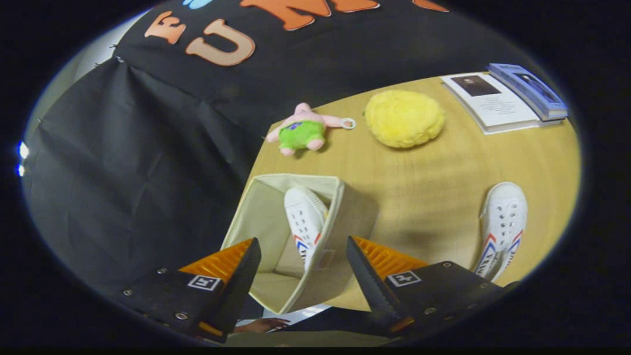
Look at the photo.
the tan tabletop near 425,191 to point 363,303 straight line (inches): 10.1
the pink plush toy near 304,129 depth value (inches): 18.9
true distance the pink plush toy near 304,129 to the round yellow cushion near 405,118 (inches): 10.2
camera-to-box near 272,207 distance (inches): 14.7
which nearer the round yellow cushion near 405,118 or point 206,168: round yellow cushion near 405,118
farther object (point 423,250 | the tan tabletop near 425,191): tan tabletop near 425,191
measured depth of point 240,69 (inches): 25.1
